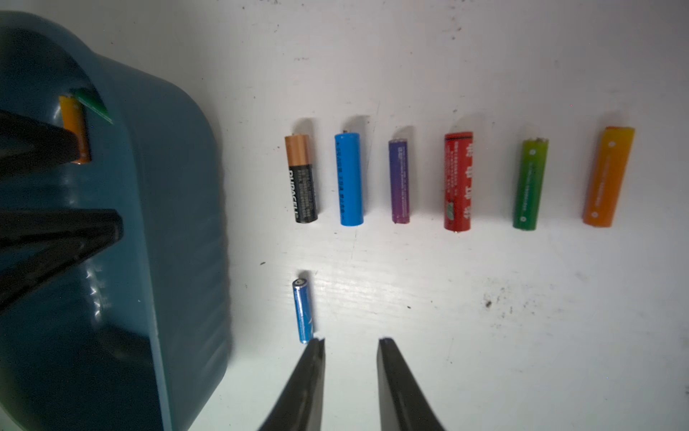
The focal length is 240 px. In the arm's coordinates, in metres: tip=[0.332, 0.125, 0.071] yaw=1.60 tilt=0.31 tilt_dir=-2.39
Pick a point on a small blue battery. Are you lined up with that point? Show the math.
Small blue battery: pixel (302, 309)
Going straight down, the gripper lands at: (366, 274)
Gap right in the picture ≈ -0.043 m
Gap up in the picture ≈ -0.025 m
Picture right, in the arm's axes = (cos(yaw), sin(yaw)) = (cos(1.60), sin(1.60)) = (-0.029, 1.000)
Picture up, in the arm's axes = (-sin(yaw), cos(yaw)) = (-1.000, -0.029)
Move = gap right × picture right + gap up × picture up = -0.043 × (-0.029, 1.000) + (-0.025) × (-1.000, -0.029) = (0.026, -0.042) m
Goal = tip + move = (0.332, 0.125) + (0.026, -0.042) = (0.358, 0.083) m
Length of the move = √(0.026² + (-0.042)²) = 0.049 m
Lined up (within 0.02 m)? 0.049 ≥ 0.02, so no
